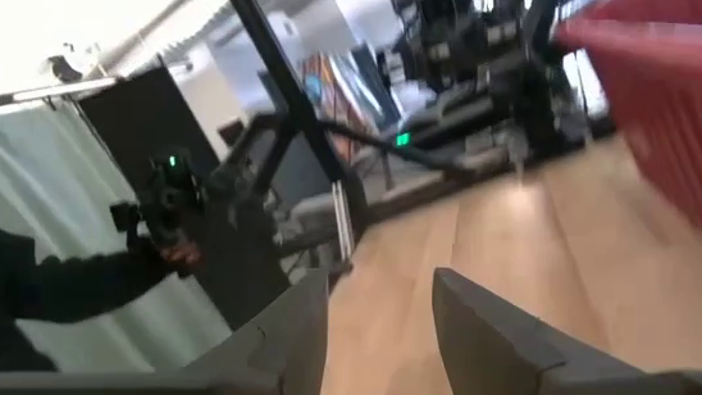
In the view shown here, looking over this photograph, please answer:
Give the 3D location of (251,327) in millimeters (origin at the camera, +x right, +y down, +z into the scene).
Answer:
(-17, 22, 71)

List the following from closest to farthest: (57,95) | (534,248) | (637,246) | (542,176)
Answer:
(637,246) → (534,248) → (542,176) → (57,95)

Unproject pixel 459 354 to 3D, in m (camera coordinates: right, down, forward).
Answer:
(0.023, 0.033, 0.087)

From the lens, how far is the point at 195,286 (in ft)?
8.069

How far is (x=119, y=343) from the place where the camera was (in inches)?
75.93

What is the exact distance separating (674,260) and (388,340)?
0.899ft

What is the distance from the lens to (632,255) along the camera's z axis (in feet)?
1.255

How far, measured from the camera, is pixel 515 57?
64.7 cm

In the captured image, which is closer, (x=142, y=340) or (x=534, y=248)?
(x=534, y=248)

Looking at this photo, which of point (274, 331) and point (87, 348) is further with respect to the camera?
point (87, 348)

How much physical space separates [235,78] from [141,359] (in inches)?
144.31

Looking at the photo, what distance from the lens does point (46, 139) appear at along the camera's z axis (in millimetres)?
2074

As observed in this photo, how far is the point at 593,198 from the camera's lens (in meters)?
0.509

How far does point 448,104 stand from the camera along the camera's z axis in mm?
1183

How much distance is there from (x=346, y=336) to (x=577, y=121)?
505mm

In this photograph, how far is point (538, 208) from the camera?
556 millimetres

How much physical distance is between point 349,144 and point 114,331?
5.712 feet

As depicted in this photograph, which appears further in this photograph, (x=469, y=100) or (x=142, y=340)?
(x=142, y=340)

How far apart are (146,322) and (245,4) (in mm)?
1870

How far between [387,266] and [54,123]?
2259 millimetres

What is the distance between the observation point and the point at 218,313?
8.260 feet

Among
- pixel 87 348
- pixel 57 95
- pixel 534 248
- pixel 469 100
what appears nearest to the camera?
pixel 534 248

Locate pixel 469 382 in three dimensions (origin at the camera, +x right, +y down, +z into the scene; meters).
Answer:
(0.024, 0.037, 0.082)
